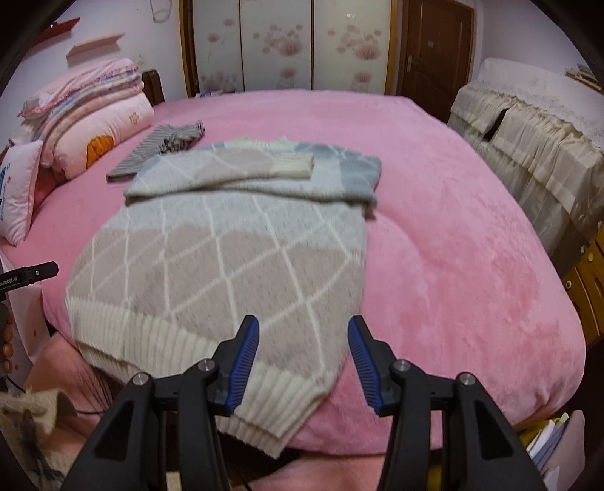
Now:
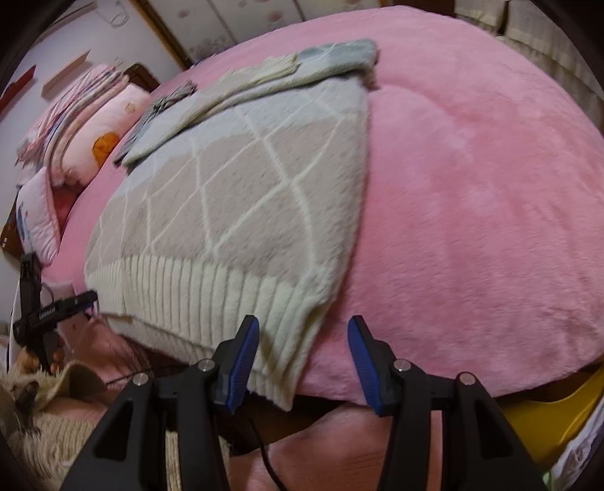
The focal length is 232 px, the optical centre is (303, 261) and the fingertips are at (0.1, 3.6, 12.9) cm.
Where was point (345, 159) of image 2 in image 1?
[350, 298]
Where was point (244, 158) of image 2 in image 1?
[267, 264]
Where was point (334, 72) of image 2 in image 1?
[346, 198]
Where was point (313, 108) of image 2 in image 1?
[325, 232]
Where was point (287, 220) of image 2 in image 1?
[303, 333]
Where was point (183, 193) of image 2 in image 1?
[205, 274]
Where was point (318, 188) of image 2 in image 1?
[328, 314]
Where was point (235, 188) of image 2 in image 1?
[260, 293]
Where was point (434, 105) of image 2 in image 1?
[413, 247]
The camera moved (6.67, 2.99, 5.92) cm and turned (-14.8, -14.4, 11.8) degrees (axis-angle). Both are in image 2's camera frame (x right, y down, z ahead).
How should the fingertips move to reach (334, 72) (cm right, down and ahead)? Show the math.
In image 1: (346, 198)
Lens distortion: too large to triangulate
Depth ≈ 18.7 cm
Right of the camera ≈ 3.3 cm
Down from the camera ≈ -20.3 cm
Offset = (right, down, depth) − fingertips = (3.3, -20.3, 18.7) − (0.1, 3.6, 12.9) = (3.2, -23.9, 5.8) cm
Is that point where the fingertips would close? no
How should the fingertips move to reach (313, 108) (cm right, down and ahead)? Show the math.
In image 1: (325, 232)
Lens distortion: noticeable, but triangulation still works here
Corrected for the turn = (325, 232) rotated by (14.8, 14.4, -11.8) degrees = (376, 153)
Disparity in x = 376 − 313 = 63 px
Pixels from centre = 376 − 303 = 73 px
Depth = (focal length × move right − pixels from centre × move ahead) / disparity = (232 × 6.67 − 73 × 5.92) / 63 = (1547.44 − 432.16) / 63 = 1115.28 / 63 = 17.7 cm
Right of the camera ≈ 0.8 cm
Down from the camera ≈ -13.8 cm
Offset = (right, down, depth) − fingertips = (0.8, -13.8, 17.7) − (0.1, 3.6, 12.9) = (0.7, -17.4, 4.8) cm
Is that point where the fingertips would close? no
